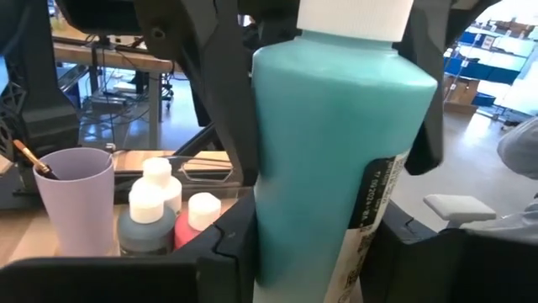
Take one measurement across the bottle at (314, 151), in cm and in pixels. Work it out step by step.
Physical size ~ 3.7 cm
Edge pixels: (260, 151), (408, 151)
Apparent size = 408 - 260 = 148 px
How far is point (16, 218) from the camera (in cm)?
39.2
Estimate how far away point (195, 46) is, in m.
0.077
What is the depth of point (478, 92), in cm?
515.5
